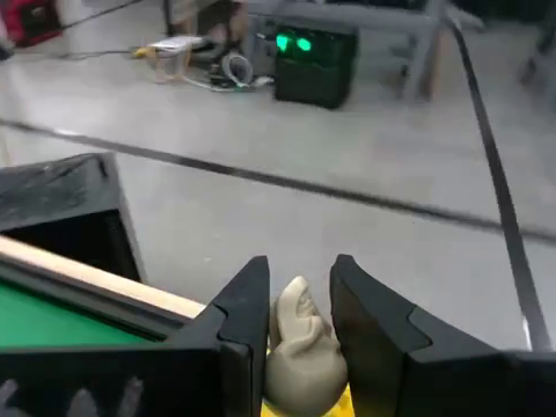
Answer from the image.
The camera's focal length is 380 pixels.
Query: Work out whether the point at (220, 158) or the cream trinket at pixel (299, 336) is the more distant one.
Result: point at (220, 158)
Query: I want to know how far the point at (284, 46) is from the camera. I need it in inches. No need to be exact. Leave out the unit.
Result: 109
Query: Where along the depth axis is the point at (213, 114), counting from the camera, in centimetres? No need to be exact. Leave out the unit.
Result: 263
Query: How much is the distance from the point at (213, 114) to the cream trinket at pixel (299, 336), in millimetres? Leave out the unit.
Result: 2669
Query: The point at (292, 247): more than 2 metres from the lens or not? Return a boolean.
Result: false
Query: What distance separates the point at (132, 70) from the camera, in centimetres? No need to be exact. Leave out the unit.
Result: 303
